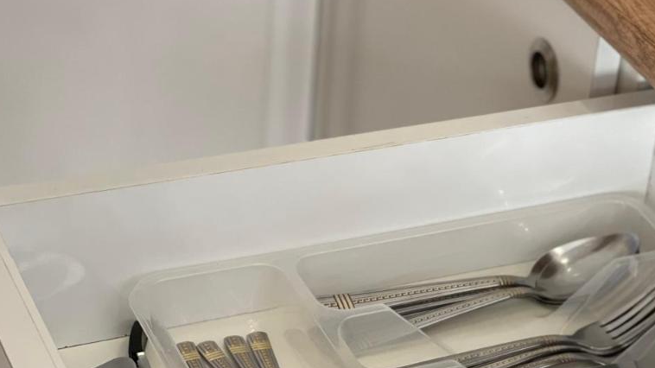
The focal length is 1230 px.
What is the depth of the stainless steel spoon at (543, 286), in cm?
80.9
